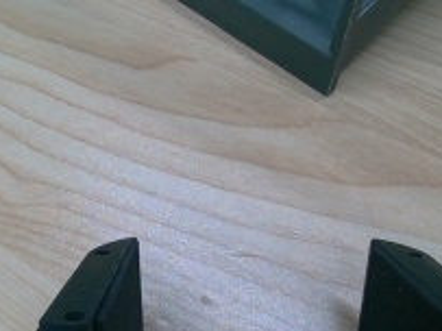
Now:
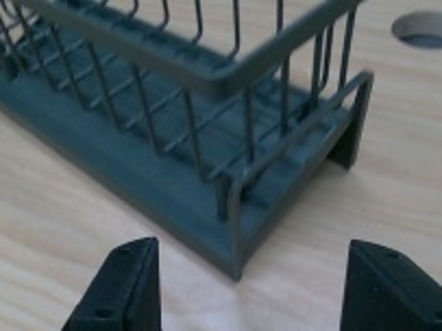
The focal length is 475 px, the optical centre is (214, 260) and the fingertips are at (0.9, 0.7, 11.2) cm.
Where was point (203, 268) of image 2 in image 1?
[278, 77]
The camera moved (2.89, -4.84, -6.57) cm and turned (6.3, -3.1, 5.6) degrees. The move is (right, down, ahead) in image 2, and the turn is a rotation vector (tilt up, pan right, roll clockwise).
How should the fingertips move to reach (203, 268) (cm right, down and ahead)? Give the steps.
Match in image 1: (278, 77)
Lens distortion: small
Corrected for the turn = (278, 77) rotated by (-6.3, 3.1, -5.6) degrees = (286, 127)
Shift in y = 127 - 268 = -141 px
Pixels from centre = 127 - 260 = -133 px
Depth = (focal length * move down - pixels from centre * move ahead) / shift = (475 * (-4.84) - (-133) * (-6.57)) / (-141) = (-2299 - 873.81) / (-141) = -3172.81 / (-141) = 22.5 cm
Right of the camera = (x - centre x) * depth / focal length = (203 - 214) * 22.5 / 475 = -0.5 cm
Down from the camera = (y - centre y) * depth / focal length = (268 - 260) * 22.5 / 475 = 0.4 cm
Offset = (right, down, depth) - fingertips = (-0.5, 0.4, 22.5) - (0.9, 0.7, 11.2) = (-1.4, -0.3, 11.3) cm
Between the fingers? no
